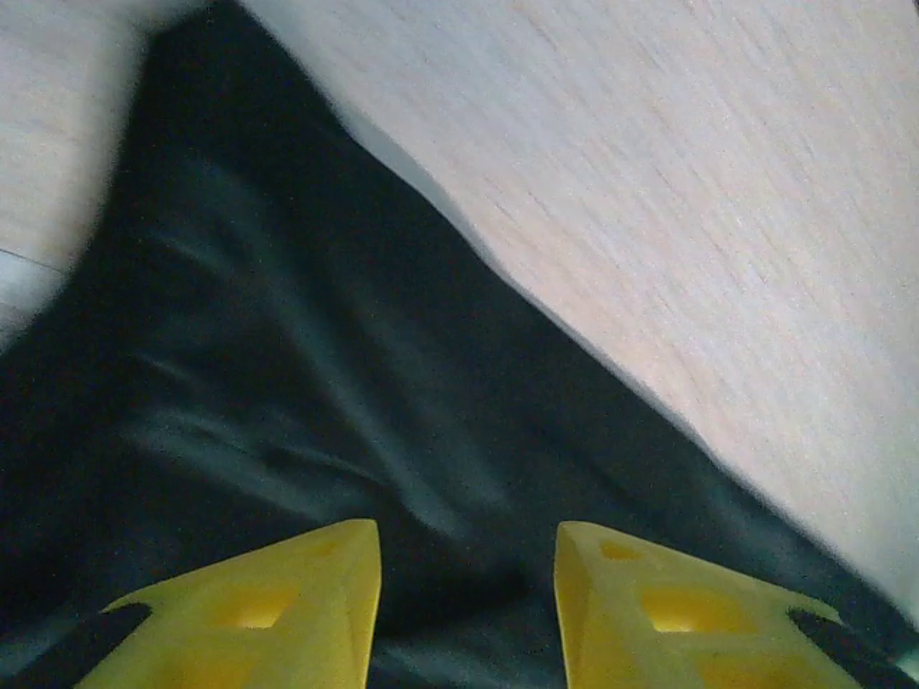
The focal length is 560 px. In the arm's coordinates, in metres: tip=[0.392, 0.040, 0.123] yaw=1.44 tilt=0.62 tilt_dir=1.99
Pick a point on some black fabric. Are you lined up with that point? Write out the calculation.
Black fabric: pixel (276, 352)
Spot straight below the gripper: (295, 400)
Error right in the image ≈ -0.005 m
Error up in the image ≈ 0.017 m
Image right, in the arm's axes = (cos(yaw), sin(yaw)) = (cos(1.44), sin(1.44)) = (0.130, 0.991)
Image up, in the arm's axes = (-sin(yaw), cos(yaw)) = (-0.991, 0.130)
Move = error right × image right + error up × image up = -0.005 × (0.130, 0.991) + 0.017 × (-0.991, 0.130) = (-0.017, -0.003) m
Target = tip + move = (0.392, 0.040) + (-0.017, -0.003) = (0.375, 0.037) m
Distance to move = √((-0.017)² + (-0.003)²) = 0.017 m
Lined up (within 0.02 m)? 0.017 < 0.02, so yes
